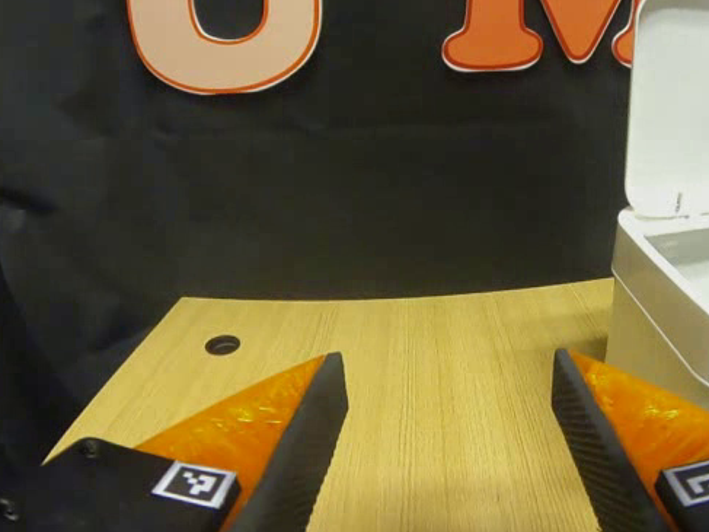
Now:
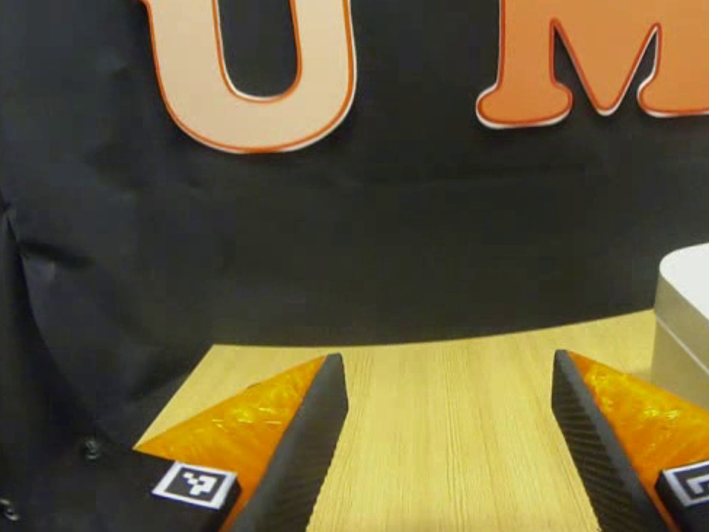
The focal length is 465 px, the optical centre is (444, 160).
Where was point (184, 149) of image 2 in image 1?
[153, 93]
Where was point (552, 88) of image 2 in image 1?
[521, 33]
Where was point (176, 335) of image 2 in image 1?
[141, 286]
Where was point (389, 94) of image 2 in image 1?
[356, 38]
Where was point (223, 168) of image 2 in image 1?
[191, 113]
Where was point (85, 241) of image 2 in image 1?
[54, 186]
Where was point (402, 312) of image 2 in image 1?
[367, 265]
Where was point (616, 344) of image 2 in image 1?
[586, 308]
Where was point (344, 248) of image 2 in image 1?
[308, 196]
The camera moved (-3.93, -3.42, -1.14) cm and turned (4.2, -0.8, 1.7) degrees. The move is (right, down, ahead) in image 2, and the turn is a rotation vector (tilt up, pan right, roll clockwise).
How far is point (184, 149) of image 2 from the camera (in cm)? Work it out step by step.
In image 1: (153, 93)
Lens distortion: too large to triangulate
Depth ≈ 59.0 cm
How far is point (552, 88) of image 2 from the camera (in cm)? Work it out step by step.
In image 1: (521, 33)
Lens distortion: too large to triangulate
Depth ≈ 59.2 cm
